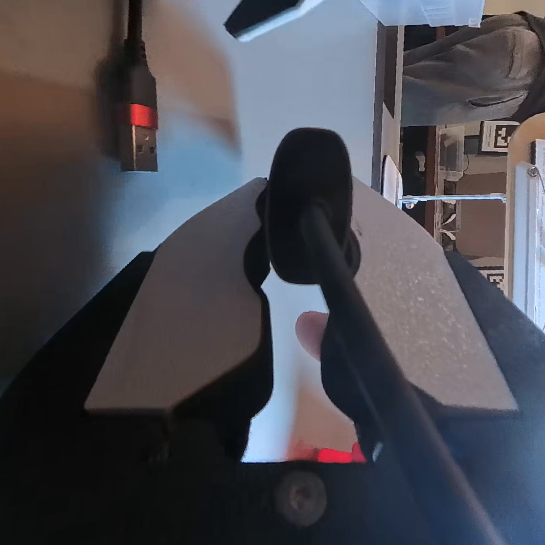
What's the distance to the point at [277, 219] from the camera position? Use centimetres.
Answer:
7.4
Is the point at [284, 71] nearer to the point the photo was taken from than the point at [111, 141]? (Y/N)
Answer:
N
The point at [82, 25] from the point at [284, 71], distance? Use centimetres.
Answer:
12.7
How far does the camera sit from the point at [82, 25]? Use centimetres.
Answer:
9.8
